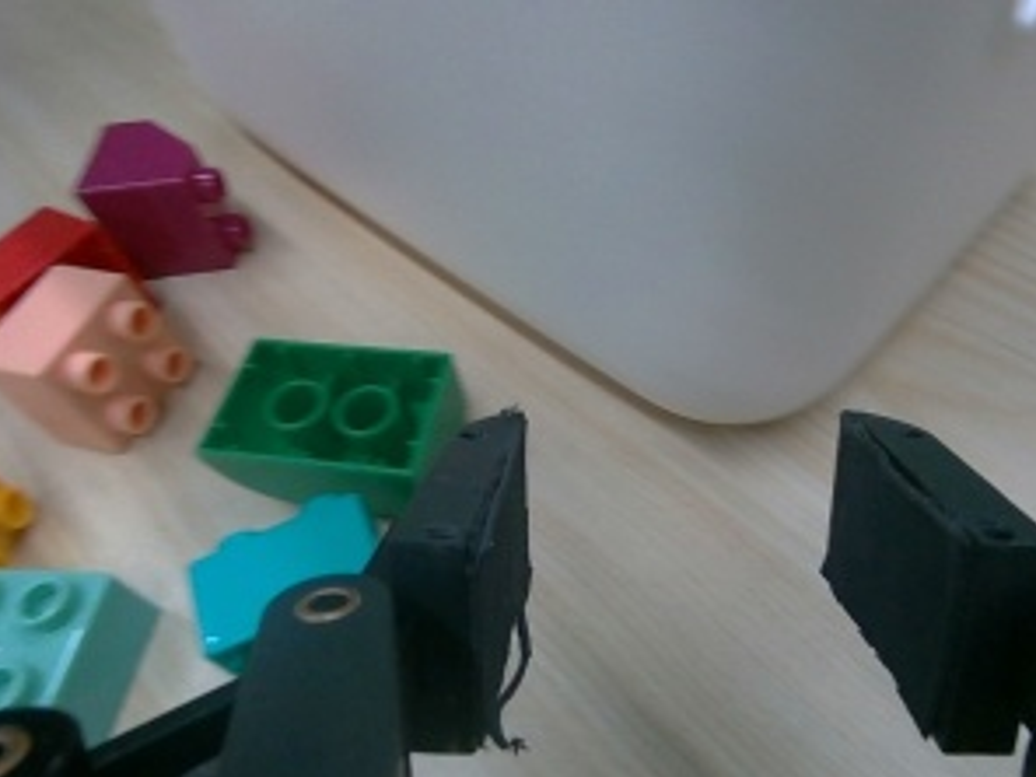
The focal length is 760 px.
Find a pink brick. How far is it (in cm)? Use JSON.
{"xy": [82, 358], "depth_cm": 16.6}
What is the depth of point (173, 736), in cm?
6.0
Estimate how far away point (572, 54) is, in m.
0.118
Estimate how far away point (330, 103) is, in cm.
18.4
